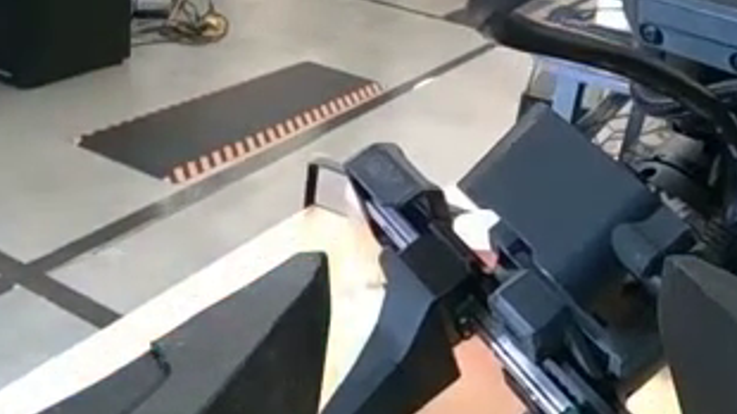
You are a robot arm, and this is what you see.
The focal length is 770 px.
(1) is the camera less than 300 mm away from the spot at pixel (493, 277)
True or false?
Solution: True.
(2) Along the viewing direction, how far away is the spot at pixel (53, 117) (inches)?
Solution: Along the camera's viewing axis, the spot at pixel (53, 117) is 119.7 in out.
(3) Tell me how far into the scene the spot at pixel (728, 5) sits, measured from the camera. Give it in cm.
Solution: The spot at pixel (728, 5) has a depth from the camera of 17.1 cm.
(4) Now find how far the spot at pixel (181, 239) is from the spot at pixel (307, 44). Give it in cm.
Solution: A string stretched from the spot at pixel (307, 44) to the spot at pixel (181, 239) would measure 211.8 cm.
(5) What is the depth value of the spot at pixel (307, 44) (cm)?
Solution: In camera coordinates, the spot at pixel (307, 44) has a depth of 424.2 cm.
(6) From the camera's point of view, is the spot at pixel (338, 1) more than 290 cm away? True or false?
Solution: True.
